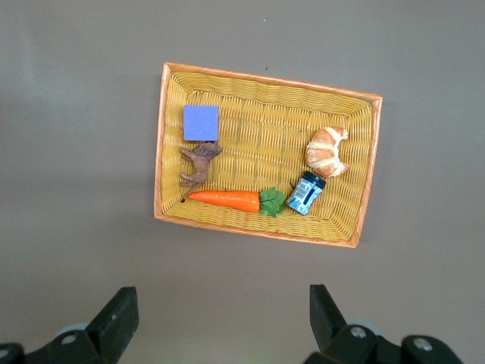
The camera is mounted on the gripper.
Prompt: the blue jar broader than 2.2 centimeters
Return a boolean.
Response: True

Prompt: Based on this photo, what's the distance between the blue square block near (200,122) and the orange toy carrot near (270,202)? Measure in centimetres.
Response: 20.0 centimeters

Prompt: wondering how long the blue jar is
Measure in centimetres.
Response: 7.7 centimeters

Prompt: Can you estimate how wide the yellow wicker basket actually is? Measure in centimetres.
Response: 39.5 centimeters

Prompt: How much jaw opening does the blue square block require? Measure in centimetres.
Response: 6.0 centimeters

